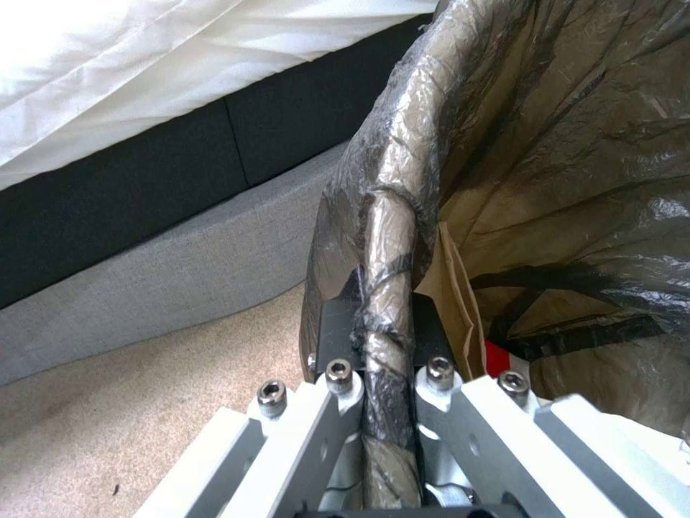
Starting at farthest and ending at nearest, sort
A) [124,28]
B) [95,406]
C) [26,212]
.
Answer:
[95,406] → [26,212] → [124,28]

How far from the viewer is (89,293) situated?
0.60 meters

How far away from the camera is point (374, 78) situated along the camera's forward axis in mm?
649

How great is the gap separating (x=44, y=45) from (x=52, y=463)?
1.589 ft

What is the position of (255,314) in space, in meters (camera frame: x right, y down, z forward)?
(-0.174, 0.076, 0.705)

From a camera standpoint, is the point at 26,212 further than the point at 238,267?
No

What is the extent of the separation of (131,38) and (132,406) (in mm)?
454

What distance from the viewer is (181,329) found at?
27.46 inches

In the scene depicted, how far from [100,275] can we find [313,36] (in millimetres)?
456

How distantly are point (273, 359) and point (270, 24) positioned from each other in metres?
0.41

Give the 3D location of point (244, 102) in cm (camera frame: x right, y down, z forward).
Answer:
(-15.5, -19.0, 55.3)

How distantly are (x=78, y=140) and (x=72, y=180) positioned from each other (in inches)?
2.48

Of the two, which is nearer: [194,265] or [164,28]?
[164,28]

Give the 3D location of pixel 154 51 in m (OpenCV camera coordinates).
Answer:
(-0.225, -0.191, 0.419)

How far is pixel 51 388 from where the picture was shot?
25.48 inches

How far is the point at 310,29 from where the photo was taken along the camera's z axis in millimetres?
534

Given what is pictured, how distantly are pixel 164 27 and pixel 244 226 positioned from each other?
265 mm

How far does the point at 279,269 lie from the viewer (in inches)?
27.22

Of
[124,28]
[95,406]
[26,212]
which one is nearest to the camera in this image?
[124,28]

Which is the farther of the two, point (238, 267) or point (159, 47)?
point (238, 267)

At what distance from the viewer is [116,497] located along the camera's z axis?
0.53m

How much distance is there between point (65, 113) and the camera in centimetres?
40.8

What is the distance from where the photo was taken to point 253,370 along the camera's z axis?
2.068ft
